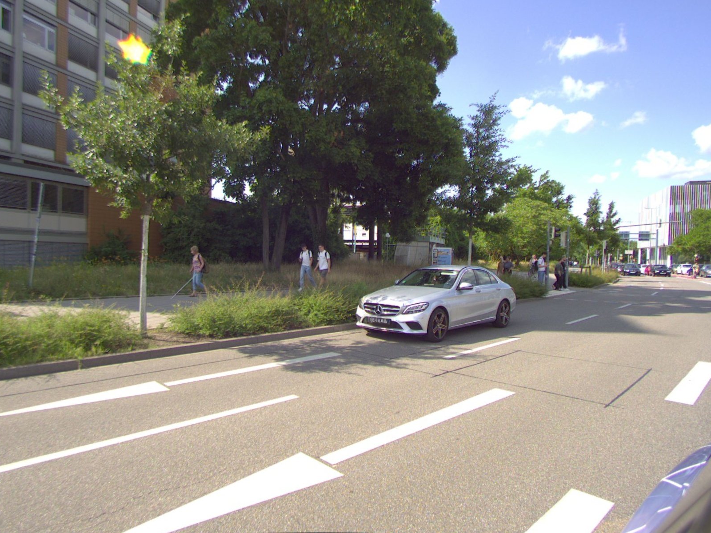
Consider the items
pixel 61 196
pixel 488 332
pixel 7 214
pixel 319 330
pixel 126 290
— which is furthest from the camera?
pixel 61 196

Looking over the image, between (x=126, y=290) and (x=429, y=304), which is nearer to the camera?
(x=429, y=304)

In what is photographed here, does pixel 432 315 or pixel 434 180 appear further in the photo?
pixel 434 180

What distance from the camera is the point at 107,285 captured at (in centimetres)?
1348

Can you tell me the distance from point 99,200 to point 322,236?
40.9 ft

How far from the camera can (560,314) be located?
13267mm

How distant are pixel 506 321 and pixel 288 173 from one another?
31.5ft

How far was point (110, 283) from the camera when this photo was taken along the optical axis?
44.5 ft

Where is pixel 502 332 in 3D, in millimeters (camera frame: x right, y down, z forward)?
(3151, 1369, 9784)

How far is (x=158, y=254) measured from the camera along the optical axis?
26262 millimetres

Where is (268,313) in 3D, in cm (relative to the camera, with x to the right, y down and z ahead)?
(-178, 92, 885)

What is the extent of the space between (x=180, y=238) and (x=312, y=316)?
18.9 m

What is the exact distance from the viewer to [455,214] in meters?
15.9

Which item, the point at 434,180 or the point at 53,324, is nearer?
the point at 53,324

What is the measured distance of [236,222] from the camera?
30284 millimetres

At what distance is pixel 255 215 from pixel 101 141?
84.3 feet

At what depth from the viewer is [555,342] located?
28.3 feet

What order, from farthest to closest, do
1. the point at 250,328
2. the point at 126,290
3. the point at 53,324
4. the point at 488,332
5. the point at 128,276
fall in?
the point at 128,276 → the point at 126,290 → the point at 488,332 → the point at 250,328 → the point at 53,324

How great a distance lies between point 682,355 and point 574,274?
2230cm

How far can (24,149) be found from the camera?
3055 centimetres

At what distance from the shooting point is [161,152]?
6.99m

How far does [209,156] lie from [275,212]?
73.5 ft

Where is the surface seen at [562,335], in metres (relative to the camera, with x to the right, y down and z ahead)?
(4.27, 1.37, 9.50)
